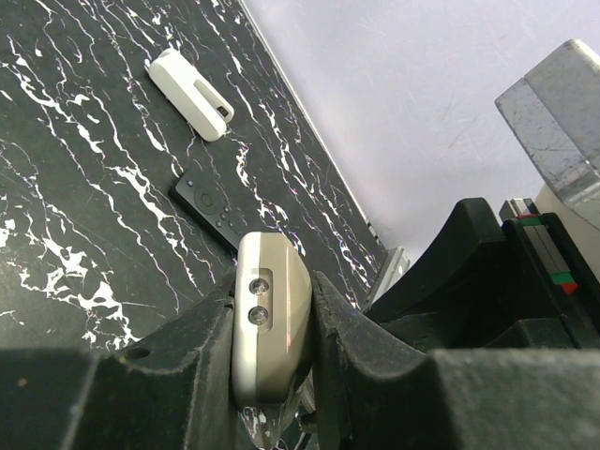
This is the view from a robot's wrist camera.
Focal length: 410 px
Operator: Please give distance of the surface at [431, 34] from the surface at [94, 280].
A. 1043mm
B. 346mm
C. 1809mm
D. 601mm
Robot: D
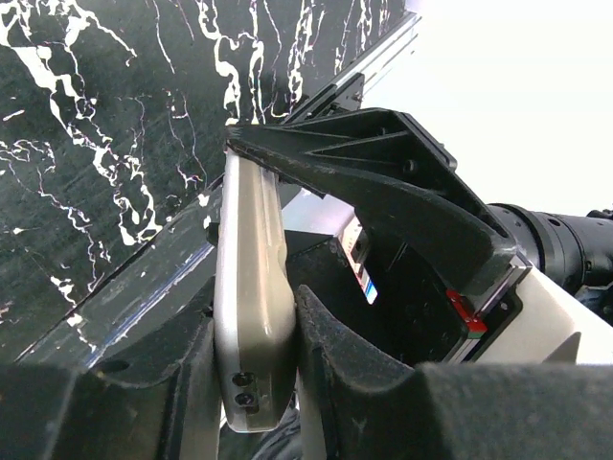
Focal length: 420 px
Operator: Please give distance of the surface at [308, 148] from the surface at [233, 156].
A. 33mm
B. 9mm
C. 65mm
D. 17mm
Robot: A
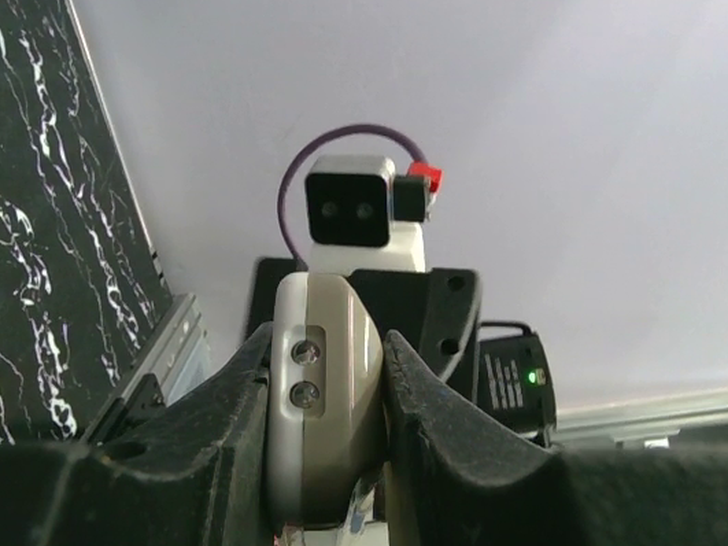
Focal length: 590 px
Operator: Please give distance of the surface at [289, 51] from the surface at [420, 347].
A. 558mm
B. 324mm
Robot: A
